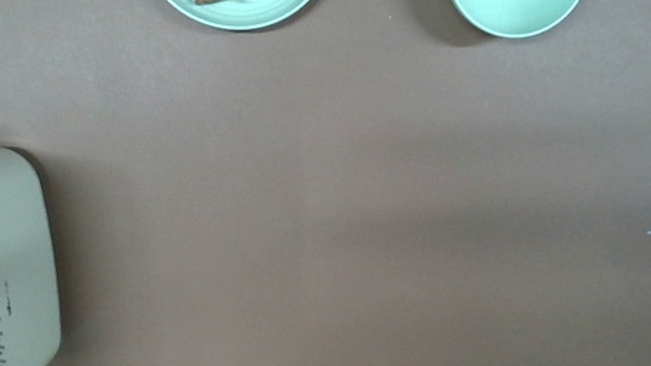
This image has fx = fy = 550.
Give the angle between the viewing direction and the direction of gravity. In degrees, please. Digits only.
11
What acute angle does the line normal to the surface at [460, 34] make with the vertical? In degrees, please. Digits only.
0
